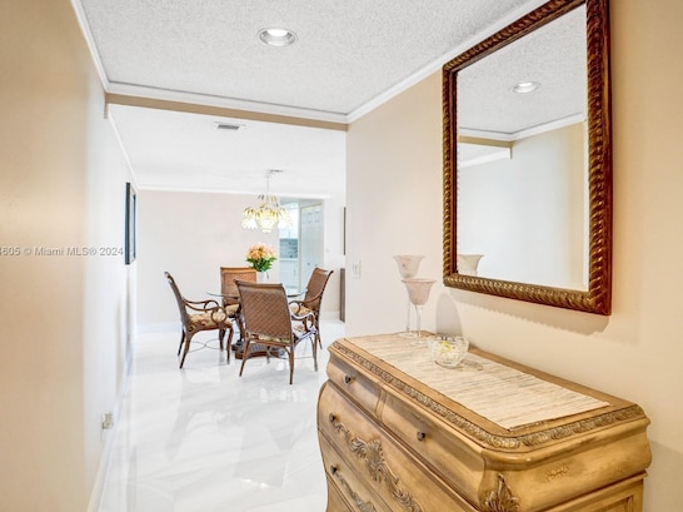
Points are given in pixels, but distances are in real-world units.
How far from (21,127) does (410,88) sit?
5.64 feet

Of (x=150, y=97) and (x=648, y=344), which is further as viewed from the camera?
(x=150, y=97)

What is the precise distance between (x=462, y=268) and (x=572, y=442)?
96cm

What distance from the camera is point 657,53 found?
1.14 meters

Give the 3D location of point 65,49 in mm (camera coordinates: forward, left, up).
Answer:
(1547, 952, 715)

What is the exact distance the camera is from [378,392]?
4.82 ft

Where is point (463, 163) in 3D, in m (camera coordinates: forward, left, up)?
(1.89, -0.54, 0.41)

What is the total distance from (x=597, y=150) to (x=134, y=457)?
2986 millimetres

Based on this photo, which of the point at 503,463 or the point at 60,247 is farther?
the point at 60,247

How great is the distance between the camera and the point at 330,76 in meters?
2.27

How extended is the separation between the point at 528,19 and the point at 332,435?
1.75 metres

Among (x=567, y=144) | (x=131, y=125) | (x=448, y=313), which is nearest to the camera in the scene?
(x=567, y=144)

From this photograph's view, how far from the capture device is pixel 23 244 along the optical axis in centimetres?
113

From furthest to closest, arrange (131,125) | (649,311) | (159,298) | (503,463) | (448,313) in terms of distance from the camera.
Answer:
1. (159,298)
2. (131,125)
3. (448,313)
4. (649,311)
5. (503,463)

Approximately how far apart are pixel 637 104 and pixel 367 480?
1.47m

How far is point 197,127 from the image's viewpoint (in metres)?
3.06

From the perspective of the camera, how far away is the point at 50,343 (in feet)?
4.61

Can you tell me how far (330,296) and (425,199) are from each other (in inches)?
225

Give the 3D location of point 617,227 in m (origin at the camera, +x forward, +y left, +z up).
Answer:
(1.26, -0.83, 0.09)

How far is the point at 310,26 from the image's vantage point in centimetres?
175

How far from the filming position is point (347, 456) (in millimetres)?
1681

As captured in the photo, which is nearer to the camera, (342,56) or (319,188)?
(342,56)

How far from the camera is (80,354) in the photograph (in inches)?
74.4
